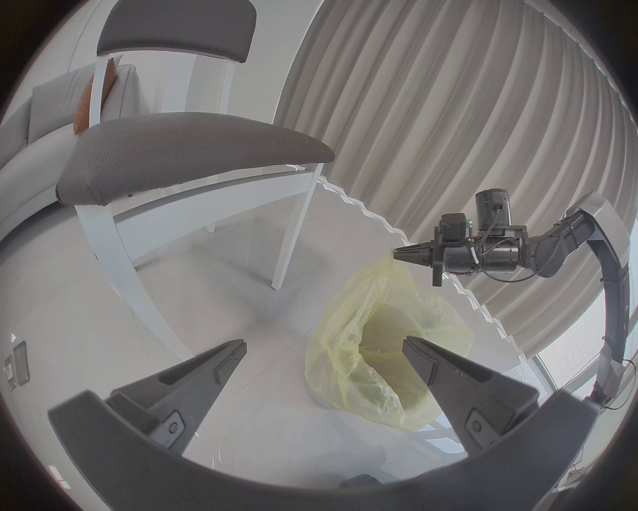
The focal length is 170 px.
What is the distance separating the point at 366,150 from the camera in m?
1.227

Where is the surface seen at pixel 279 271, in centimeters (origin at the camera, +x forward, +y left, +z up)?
(52.8, 12.4, -4.6)

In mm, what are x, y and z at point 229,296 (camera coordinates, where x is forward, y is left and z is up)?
(500, 282, -127)

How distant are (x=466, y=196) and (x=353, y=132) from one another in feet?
3.248

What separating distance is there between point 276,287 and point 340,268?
318 millimetres

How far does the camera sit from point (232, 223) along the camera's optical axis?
743mm

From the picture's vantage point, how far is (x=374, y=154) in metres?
1.196

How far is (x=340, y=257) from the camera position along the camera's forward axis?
0.839 metres

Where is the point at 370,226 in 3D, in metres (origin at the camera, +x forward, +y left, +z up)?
(1.225, -0.372, 0.217)

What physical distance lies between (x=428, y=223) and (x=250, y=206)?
1.301 meters

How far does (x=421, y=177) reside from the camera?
106.1cm

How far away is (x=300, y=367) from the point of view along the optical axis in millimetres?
425

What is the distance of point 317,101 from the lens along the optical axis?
4.221ft

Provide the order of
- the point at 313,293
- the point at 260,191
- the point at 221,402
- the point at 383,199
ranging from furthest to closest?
the point at 383,199 > the point at 313,293 > the point at 221,402 > the point at 260,191

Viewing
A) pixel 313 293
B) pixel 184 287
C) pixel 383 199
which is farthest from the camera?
pixel 383 199

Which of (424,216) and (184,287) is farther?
(424,216)

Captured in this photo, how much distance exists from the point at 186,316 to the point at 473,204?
159.4cm

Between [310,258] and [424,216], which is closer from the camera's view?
[310,258]

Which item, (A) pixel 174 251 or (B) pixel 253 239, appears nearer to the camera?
(A) pixel 174 251

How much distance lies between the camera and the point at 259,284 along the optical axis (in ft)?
1.873

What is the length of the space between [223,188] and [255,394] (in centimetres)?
44.5

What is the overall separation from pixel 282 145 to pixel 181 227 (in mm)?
148

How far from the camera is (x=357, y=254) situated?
0.912 metres
